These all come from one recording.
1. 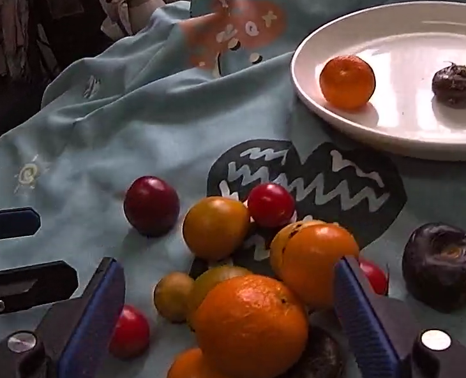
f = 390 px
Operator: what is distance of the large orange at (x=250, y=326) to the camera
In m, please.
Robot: 0.140 m
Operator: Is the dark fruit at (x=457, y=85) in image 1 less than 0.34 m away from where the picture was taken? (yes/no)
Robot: yes
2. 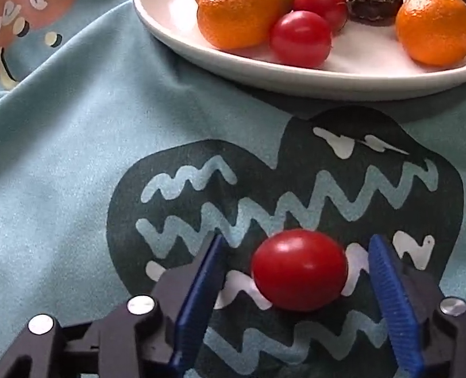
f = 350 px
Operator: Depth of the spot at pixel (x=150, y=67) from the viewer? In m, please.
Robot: 0.176 m
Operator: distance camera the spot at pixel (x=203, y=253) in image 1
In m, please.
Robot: 0.231 m
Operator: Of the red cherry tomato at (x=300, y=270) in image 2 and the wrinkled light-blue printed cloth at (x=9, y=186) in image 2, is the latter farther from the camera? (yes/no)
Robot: yes
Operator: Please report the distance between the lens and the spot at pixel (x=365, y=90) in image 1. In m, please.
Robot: 0.282 m
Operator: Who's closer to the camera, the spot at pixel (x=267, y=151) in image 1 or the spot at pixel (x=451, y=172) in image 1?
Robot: the spot at pixel (x=451, y=172) in image 1
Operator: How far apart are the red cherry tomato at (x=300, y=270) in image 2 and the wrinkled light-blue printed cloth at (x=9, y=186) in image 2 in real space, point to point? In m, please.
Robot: 0.147 m
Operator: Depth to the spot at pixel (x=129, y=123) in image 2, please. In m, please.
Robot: 0.171 m
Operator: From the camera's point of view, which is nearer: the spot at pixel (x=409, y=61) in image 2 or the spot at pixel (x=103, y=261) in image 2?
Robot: the spot at pixel (x=103, y=261) in image 2
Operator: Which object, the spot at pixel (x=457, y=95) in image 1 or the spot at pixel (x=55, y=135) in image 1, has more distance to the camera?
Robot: the spot at pixel (x=55, y=135) in image 1
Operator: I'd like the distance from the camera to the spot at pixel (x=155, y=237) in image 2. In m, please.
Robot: 0.131 m
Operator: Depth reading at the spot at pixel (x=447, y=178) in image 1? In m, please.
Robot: 0.222 m
